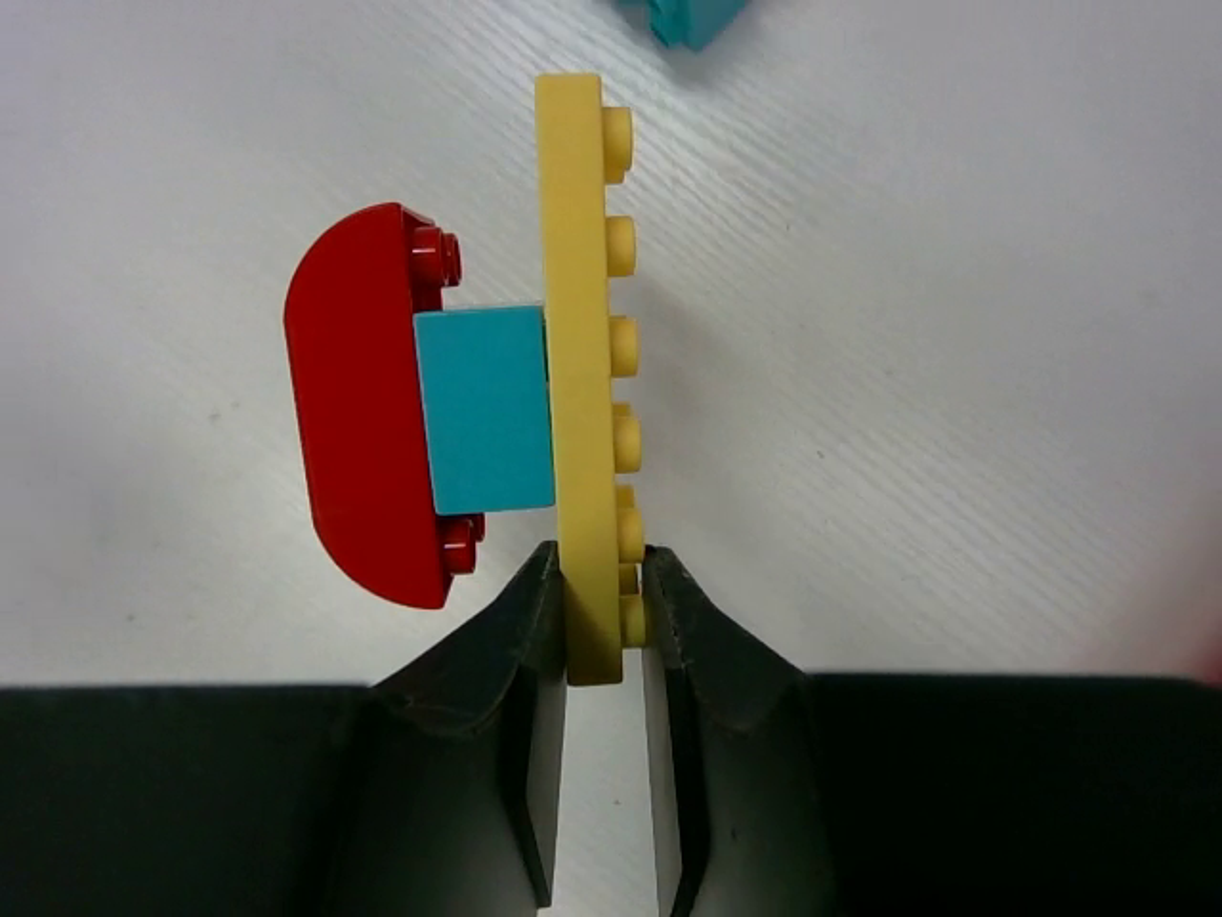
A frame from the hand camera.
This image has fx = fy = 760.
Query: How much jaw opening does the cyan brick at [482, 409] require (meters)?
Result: 0.02 m
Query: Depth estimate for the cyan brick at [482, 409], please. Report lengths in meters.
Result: 0.12 m
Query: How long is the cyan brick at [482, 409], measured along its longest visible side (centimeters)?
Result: 3 cm
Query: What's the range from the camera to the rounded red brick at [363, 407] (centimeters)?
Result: 12 cm
